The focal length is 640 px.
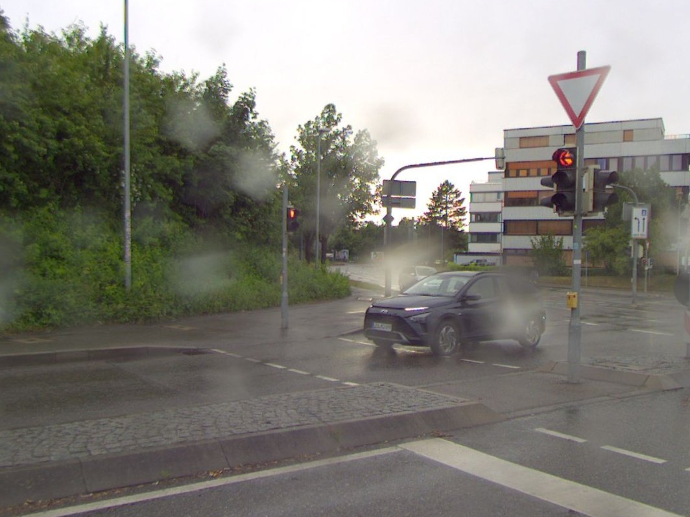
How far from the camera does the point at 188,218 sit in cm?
2362

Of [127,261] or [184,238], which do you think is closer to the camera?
[127,261]

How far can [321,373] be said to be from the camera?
8.77 metres

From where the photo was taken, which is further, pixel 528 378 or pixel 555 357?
pixel 555 357

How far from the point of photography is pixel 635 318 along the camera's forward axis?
10.6m

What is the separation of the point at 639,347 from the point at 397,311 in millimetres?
4141

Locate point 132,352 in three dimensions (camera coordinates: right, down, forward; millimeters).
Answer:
(-3525, 1501, 10536)

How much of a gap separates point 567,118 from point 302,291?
15.0 metres

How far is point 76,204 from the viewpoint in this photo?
61.6ft

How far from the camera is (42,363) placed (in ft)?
29.9

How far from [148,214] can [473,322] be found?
1049 centimetres

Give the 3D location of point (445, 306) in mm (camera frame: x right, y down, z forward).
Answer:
(1840, 847, 11671)

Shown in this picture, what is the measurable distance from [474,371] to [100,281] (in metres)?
9.52

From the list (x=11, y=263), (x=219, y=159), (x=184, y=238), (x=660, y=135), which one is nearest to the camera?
(x=11, y=263)

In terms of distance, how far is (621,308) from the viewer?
35.2 ft

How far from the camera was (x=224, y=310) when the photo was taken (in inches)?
690

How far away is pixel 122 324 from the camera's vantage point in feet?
46.3

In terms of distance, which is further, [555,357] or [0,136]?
[0,136]

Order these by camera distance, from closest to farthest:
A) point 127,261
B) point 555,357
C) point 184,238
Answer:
point 555,357, point 127,261, point 184,238

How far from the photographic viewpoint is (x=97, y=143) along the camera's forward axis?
1716 cm

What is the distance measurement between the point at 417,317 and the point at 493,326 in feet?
5.02

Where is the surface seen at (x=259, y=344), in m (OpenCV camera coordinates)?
(-1.55, 1.52, 11.59)

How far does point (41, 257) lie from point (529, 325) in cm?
1063
